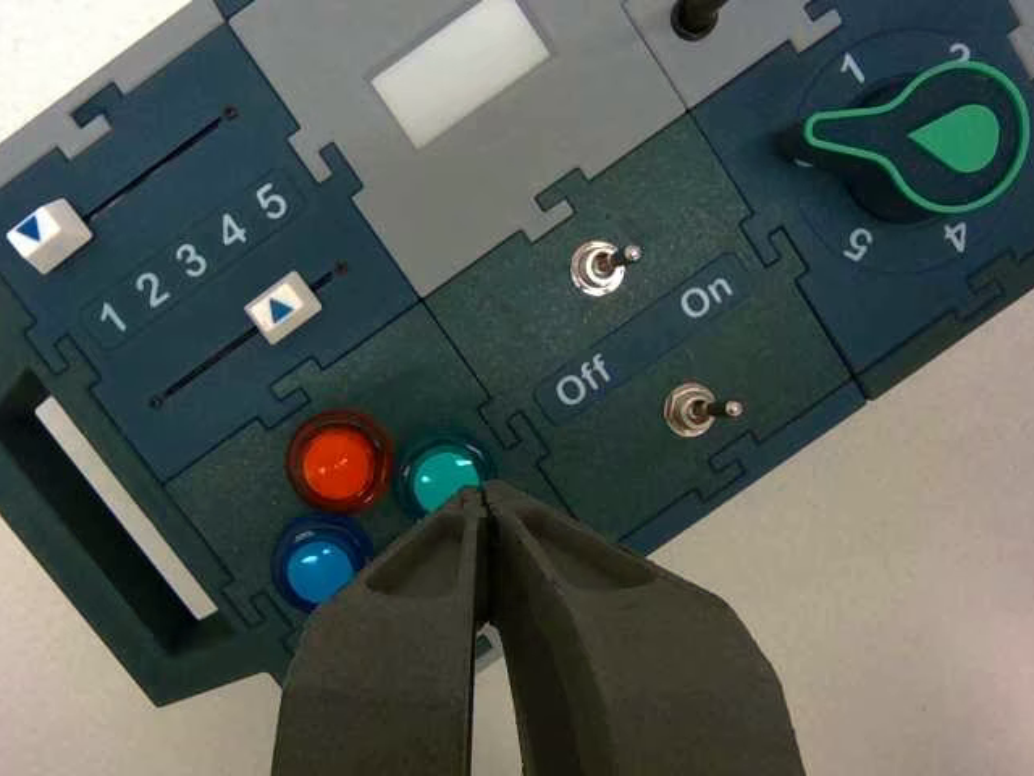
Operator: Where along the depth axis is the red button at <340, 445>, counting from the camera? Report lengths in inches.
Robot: 8.1
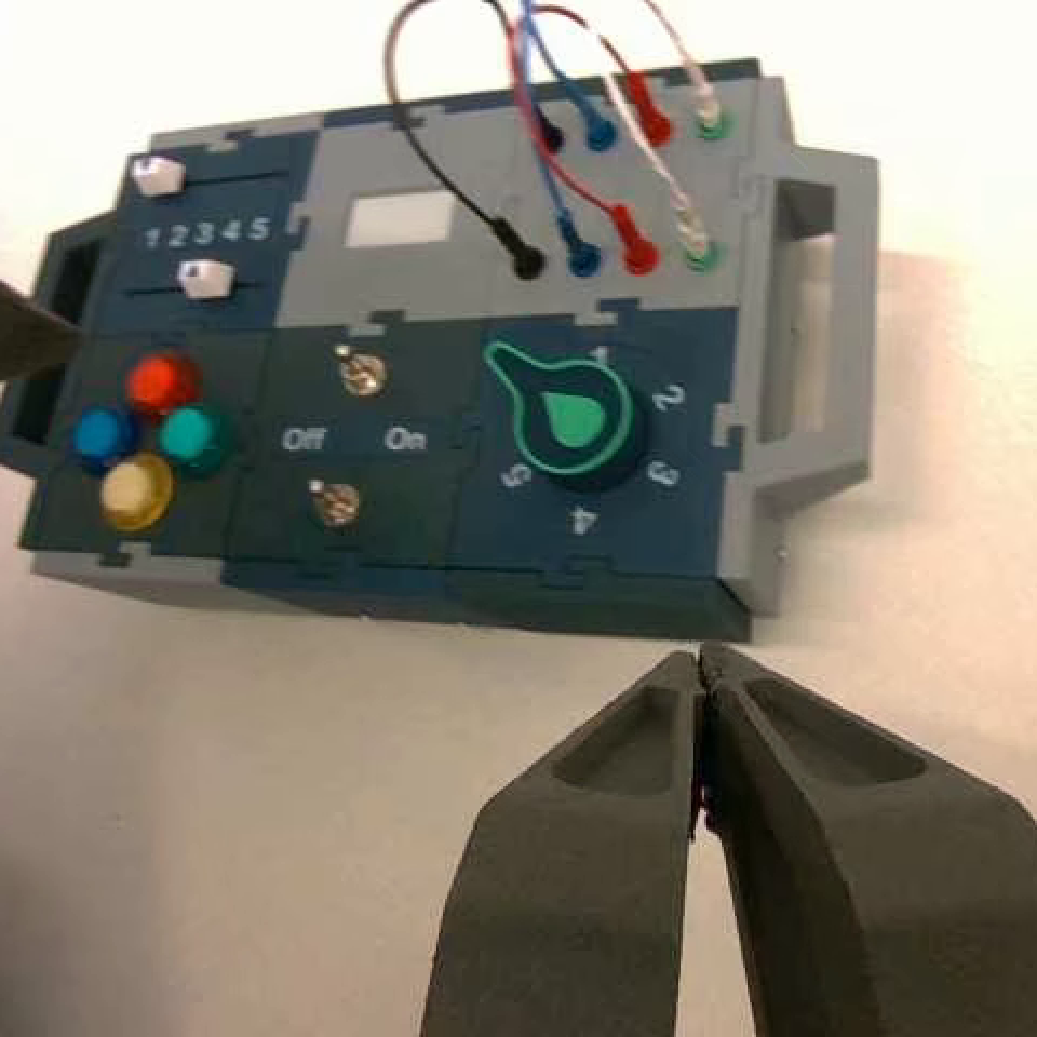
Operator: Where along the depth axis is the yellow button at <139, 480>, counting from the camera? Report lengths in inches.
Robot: 14.5
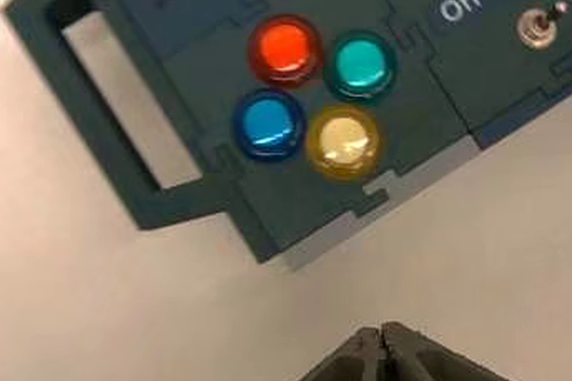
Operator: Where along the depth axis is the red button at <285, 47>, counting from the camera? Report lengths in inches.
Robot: 12.0
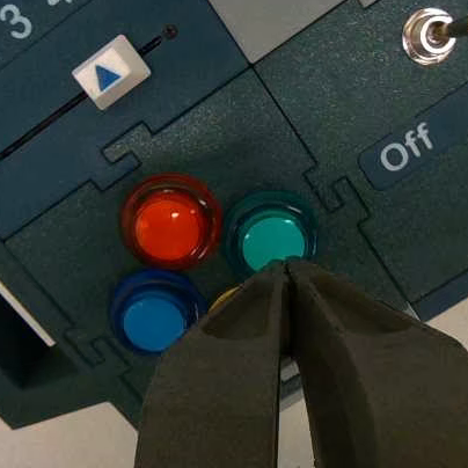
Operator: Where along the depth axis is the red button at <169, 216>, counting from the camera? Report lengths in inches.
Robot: 6.0
